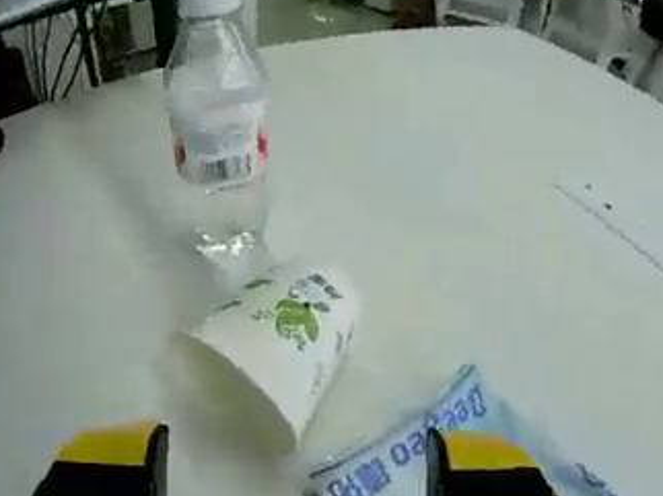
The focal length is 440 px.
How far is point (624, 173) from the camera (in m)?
0.391
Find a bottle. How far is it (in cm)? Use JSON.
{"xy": [215, 79], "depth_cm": 20.5}
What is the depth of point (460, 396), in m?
0.186
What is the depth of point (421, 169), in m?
0.371
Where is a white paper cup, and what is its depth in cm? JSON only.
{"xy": [283, 330], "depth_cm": 17.7}
